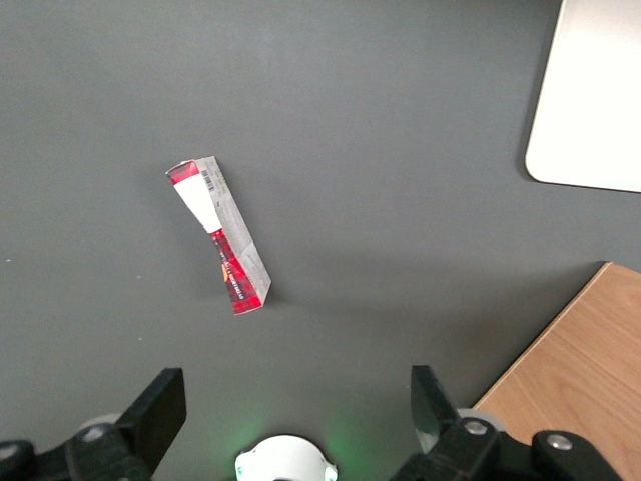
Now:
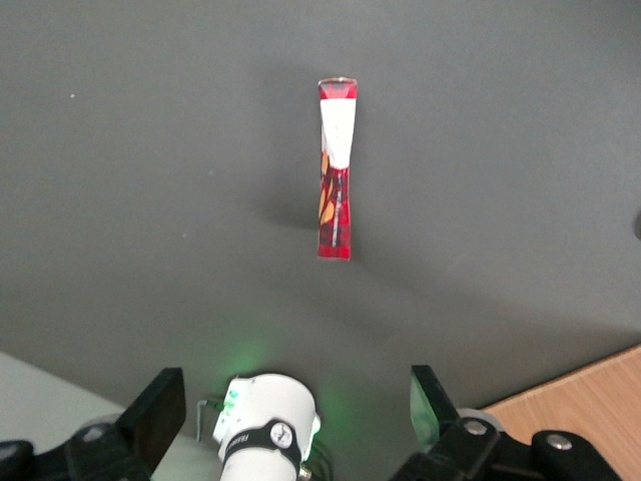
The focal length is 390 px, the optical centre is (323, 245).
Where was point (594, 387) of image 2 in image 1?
[565, 334]
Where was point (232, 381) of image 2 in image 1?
[237, 458]
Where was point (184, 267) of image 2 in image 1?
[152, 365]
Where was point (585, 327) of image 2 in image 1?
[532, 280]
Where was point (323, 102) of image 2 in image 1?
[176, 187]
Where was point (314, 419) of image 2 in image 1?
[327, 469]
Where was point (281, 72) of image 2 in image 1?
[157, 174]
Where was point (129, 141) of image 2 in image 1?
[65, 277]
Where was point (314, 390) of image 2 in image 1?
[318, 438]
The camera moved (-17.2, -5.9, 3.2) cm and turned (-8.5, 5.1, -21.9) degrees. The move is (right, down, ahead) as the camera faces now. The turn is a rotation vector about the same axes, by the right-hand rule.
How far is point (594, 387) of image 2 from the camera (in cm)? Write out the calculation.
Same point in image 1: (565, 334)
Lens distortion: small
Corrected for the turn = (565, 334) rotated by (8.5, -5.1, 21.9) degrees = (477, 344)
Disparity in x = 477 − 594 = -117 px
Pixels from centre = 477 − 323 = 154 px
Depth = (focal length × move right − pixels from centre × move ahead) / disparity = (390 × (-17.2) − 154 × 3.2) / (-117) = (-6708 − 492.8) / (-117) = -7200.8 / (-117) = 61.5 cm
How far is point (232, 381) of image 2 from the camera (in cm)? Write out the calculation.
Same point in image 1: (237, 458)
Lens distortion: small
Corrected for the turn = (237, 458) rotated by (8.5, -5.1, 21.9) degrees = (146, 343)
Disparity in x = 146 − 232 = -86 px
Pixels from centre = 146 − 323 = -177 px
Depth = (focal length × move right − pixels from centre × move ahead) / disparity = (390 × (-17.2) − (-177) × 3.2) / (-86) = (-6708 − (-566.4)) / (-86) = -6141.6 / (-86) = 71.4 cm
